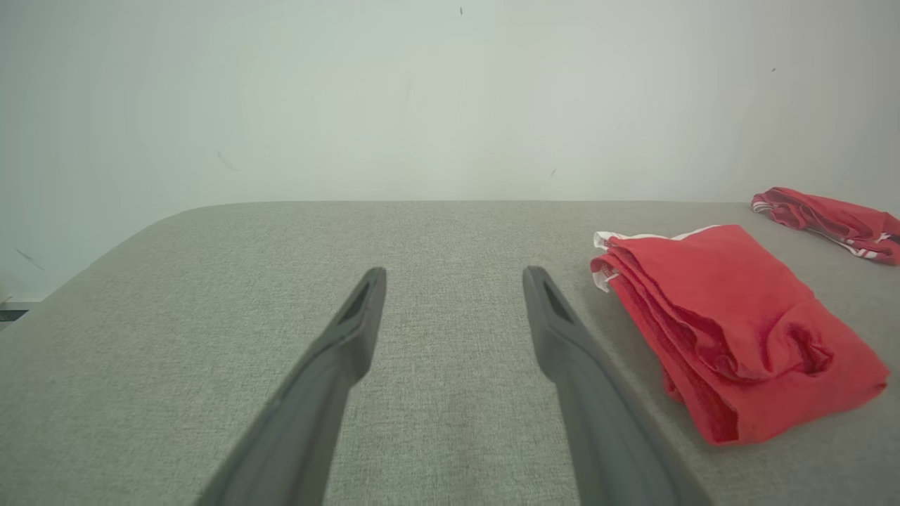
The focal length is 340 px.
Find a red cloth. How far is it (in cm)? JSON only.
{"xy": [770, 366], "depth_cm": 18.8}
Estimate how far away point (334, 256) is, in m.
0.331
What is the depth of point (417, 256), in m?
0.333
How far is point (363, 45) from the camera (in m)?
0.522
